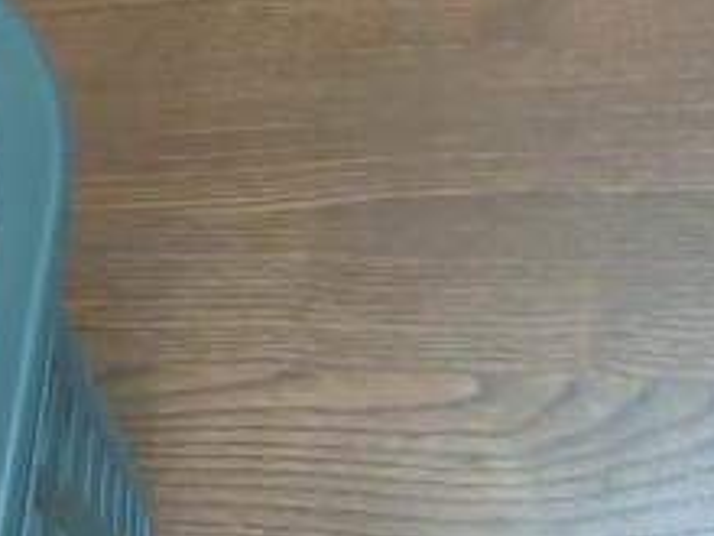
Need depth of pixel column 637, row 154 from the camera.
Approx. 51.2 centimetres

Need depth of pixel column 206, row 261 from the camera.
Approx. 50.2 centimetres

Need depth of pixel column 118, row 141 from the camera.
Approx. 53.5 centimetres

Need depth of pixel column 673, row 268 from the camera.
Approx. 48.8 centimetres

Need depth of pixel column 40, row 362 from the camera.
Approx. 18.5 centimetres

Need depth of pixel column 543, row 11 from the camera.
Approx. 54.9 centimetres

